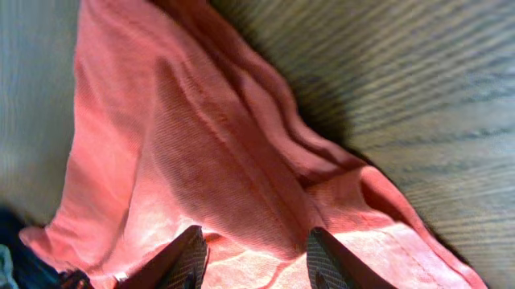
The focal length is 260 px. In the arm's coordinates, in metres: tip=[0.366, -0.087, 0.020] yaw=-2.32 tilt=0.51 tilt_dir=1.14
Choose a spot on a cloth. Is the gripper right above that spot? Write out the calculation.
Cloth: at (199, 152)
Spot straight below the gripper: (261, 228)
Offset right in the image: about -0.028 m
Offset up in the image: about 0.023 m
Image right, in the arm's axes = (cos(yaw), sin(yaw)) = (cos(-2.32), sin(-2.32)) = (-0.681, -0.732)
Image up, in the arm's axes = (-sin(yaw), cos(yaw)) = (0.732, -0.681)
Move = offset right * image right + offset up * image up = -0.028 * (-0.681, -0.732) + 0.023 * (0.732, -0.681) = (0.036, 0.005) m
Target = tip + move = (0.366, -0.087) + (0.036, 0.005) = (0.402, -0.082) m
Length of the move = sqrt(0.036^2 + 0.005^2) = 0.036 m
Lined up (within 0.02 m)? 0.036 >= 0.02, so no
